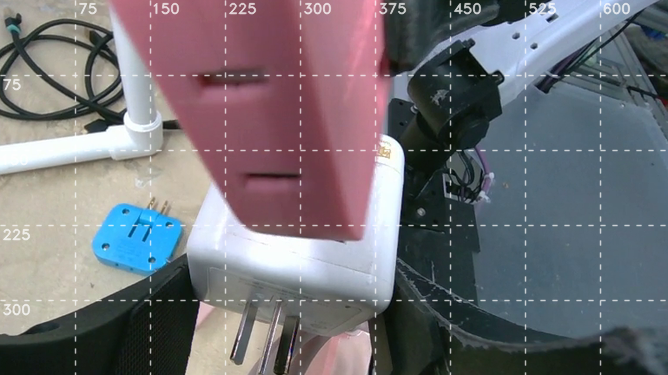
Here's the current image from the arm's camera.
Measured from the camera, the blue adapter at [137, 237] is thirteen inches away.
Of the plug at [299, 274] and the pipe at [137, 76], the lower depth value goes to the plug.
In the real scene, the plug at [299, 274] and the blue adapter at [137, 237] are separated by eleven inches, point to point.
